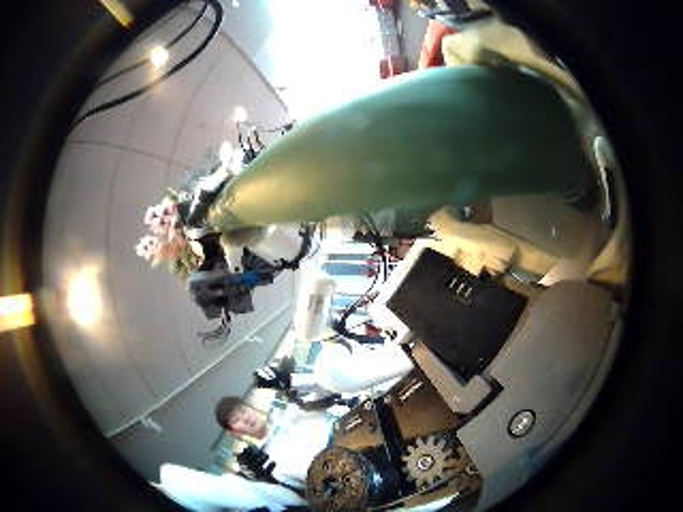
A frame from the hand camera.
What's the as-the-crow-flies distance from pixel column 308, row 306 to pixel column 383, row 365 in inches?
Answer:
9.5 inches
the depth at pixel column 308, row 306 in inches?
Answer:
15.4 inches
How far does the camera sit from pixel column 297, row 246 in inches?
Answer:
6.0 inches
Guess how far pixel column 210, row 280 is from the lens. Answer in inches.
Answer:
5.4 inches
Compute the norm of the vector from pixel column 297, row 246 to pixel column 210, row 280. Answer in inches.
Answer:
4.0 inches
